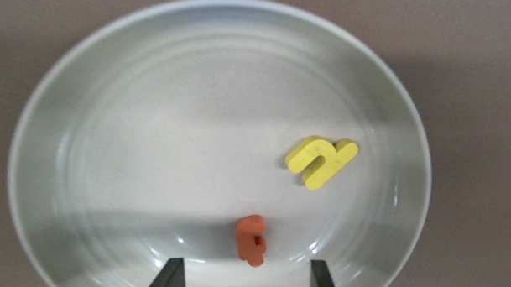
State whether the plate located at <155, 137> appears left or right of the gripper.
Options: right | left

left

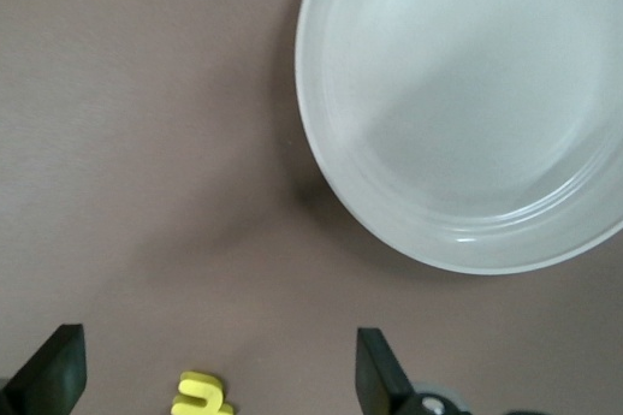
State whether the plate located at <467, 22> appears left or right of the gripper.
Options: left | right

right

